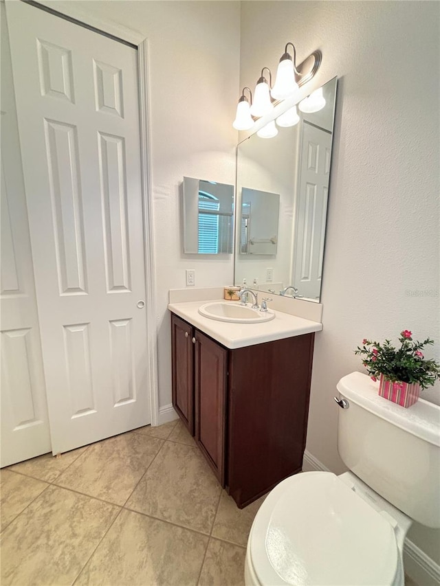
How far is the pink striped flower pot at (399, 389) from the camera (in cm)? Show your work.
Edge pixels: (378, 387), (419, 397)
Physical size ≈ 13.8 cm
Size in pixels = √((419 − 378)² + (397 − 387)²) = 42 px
Focal length ≈ 240 px
Depth = focal length × physical size / size in pixels = 240 × 13.8 / 42 = 78.9 cm
